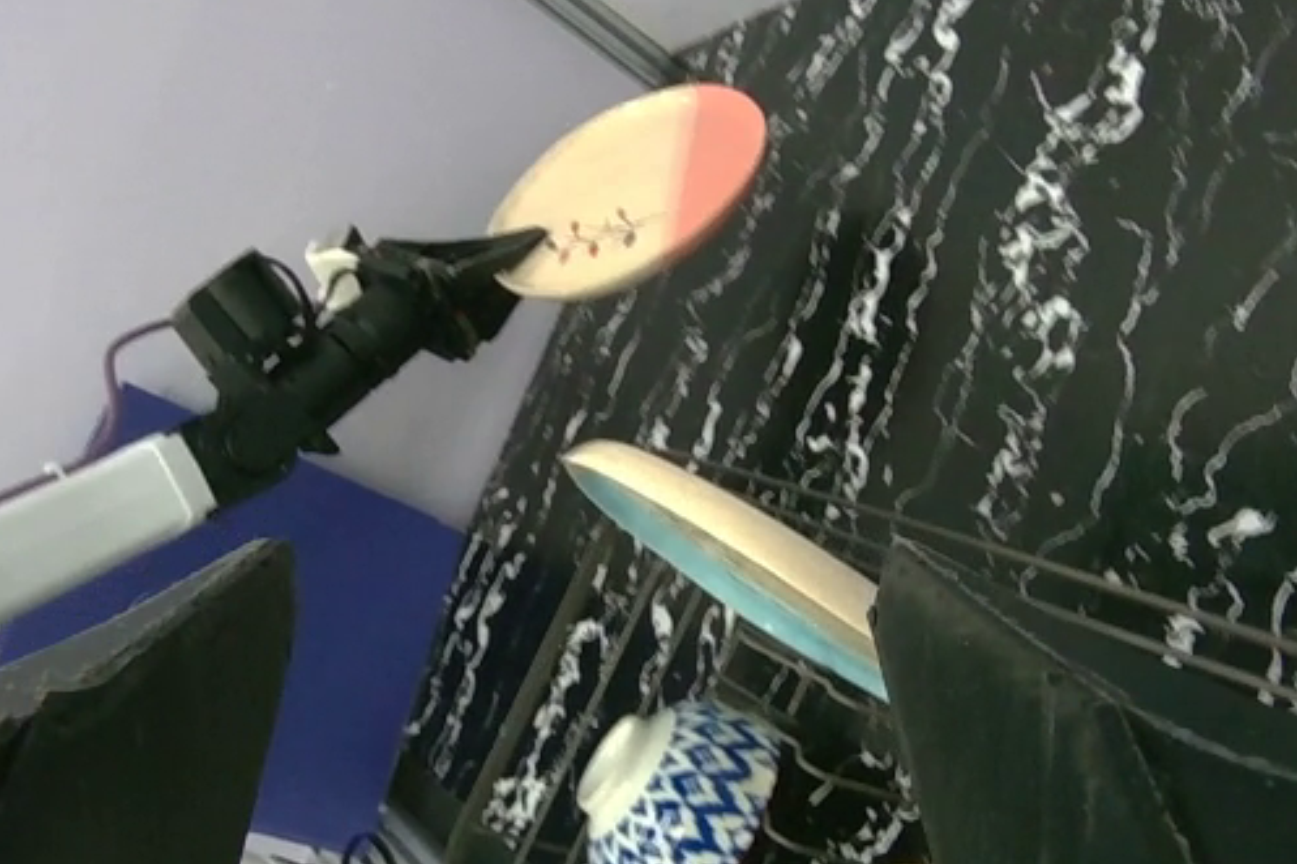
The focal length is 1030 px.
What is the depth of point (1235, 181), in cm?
45.7
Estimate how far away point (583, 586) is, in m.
0.716
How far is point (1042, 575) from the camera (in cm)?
45.1
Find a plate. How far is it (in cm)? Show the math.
Pixel: (638, 186)
Opposite edges: (545, 242), (760, 113)
Span in pixels = √((760 - 545)² + (242 - 113)²) = 251 px
Real span ≈ 16.4 cm
Depth = focal length × real span / span in pixels = 1030 × 16.4 / 251 = 67.3 cm
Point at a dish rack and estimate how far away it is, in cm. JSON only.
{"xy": [671, 648], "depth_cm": 63.0}
